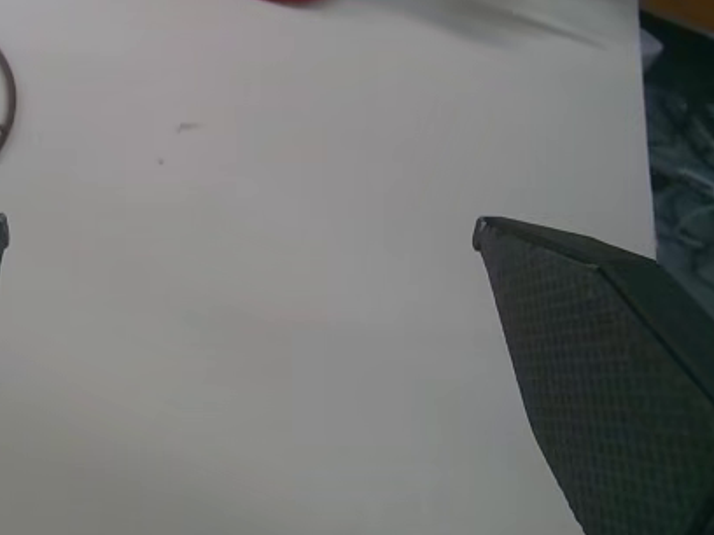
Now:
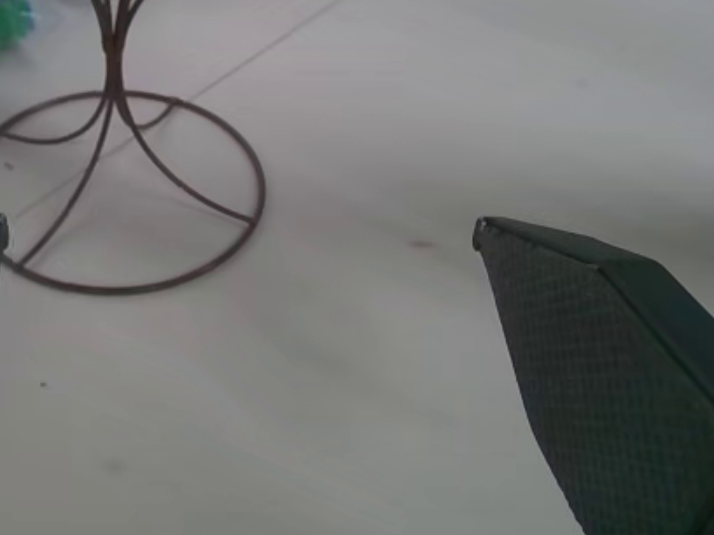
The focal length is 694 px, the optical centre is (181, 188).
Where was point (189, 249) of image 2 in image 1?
out of view
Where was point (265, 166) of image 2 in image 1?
[13, 64]
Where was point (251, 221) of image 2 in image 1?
[3, 128]
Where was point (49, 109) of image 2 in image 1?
out of view
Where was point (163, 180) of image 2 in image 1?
out of view
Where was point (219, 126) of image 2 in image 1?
out of view
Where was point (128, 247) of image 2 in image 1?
out of view
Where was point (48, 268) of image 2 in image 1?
out of view
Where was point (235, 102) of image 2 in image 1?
out of view
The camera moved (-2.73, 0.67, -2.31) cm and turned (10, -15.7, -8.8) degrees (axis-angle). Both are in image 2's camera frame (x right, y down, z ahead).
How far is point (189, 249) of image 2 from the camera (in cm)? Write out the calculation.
Match in image 1: out of view, so can't triangulate
Depth ≈ 32.8 cm
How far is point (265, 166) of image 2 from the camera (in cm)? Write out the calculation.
Match in image 1: (13, 64)
Lens distortion: small
Corrected for the turn = (13, 64) rotated by (-10, 15.7, 8.8) degrees = (218, 179)
Disparity in x = 218 - 265 = -47 px
Pixels from centre = 218 - 181 = 37 px
Depth = (focal length · move right - pixels from centre · move ahead) / disparity = (694 · (-2.73) - 37 · (-2.31)) / (-47) = (-1894.62 - (-85.47)) / (-47) = -1809.15 / (-47) = 38.5 cm
